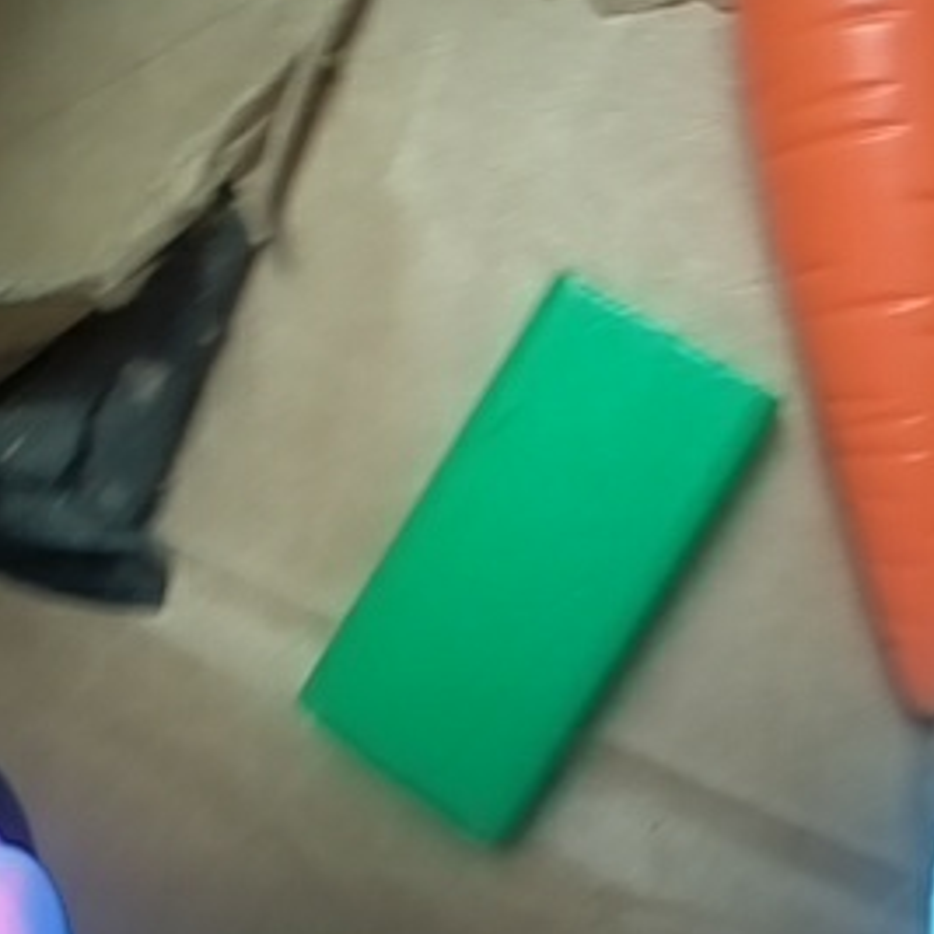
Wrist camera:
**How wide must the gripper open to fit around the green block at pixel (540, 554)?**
Roughly 0.029 m

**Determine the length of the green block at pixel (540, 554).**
Roughly 0.059 m

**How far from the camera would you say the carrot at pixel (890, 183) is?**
Roughly 0.114 m

